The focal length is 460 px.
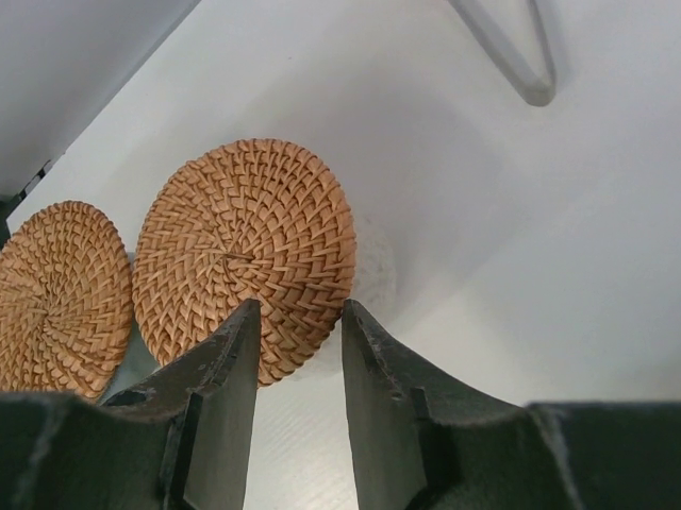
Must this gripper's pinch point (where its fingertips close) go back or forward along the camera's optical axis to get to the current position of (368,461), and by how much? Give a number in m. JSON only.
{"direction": "back", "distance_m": 0.061}

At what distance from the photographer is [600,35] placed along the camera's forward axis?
0.747 ft

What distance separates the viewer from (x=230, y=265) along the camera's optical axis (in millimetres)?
167

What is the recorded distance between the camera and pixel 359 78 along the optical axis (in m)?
0.28

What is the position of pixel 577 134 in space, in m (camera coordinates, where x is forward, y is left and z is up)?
(0.222, -0.110, 0.056)

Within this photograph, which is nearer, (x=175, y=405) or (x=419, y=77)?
(x=175, y=405)

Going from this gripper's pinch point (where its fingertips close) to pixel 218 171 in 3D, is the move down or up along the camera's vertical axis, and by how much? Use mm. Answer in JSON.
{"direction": "up", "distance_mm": 50}

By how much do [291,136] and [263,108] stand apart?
0.108 ft

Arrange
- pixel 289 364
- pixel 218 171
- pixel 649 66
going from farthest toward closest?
pixel 649 66
pixel 218 171
pixel 289 364

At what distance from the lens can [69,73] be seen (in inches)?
15.92

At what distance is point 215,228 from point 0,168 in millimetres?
396

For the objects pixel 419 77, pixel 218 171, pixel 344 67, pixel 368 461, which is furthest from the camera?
pixel 344 67

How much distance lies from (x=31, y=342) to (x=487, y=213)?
22.5cm

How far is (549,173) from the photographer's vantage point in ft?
0.73

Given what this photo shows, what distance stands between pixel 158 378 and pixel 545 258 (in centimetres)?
18.5

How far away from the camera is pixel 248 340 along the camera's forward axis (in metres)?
0.11

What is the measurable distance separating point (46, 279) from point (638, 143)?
27.7 centimetres

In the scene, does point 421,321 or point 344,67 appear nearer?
point 421,321

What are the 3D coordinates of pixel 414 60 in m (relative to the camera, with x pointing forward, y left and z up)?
(0.263, -0.041, 0.111)

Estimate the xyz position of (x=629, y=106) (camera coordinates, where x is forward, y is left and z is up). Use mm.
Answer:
(216, -130, 67)

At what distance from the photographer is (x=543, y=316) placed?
21.1 cm

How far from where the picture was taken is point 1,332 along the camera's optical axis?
0.21 metres

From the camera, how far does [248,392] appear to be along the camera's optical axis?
107 millimetres

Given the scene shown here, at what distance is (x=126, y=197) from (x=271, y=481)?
0.23 metres

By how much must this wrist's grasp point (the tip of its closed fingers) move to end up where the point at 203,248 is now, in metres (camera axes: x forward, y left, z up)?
(0.025, 0.040, 0.020)

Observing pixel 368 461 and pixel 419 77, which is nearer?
pixel 368 461

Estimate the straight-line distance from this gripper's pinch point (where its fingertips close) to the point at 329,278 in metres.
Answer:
0.01
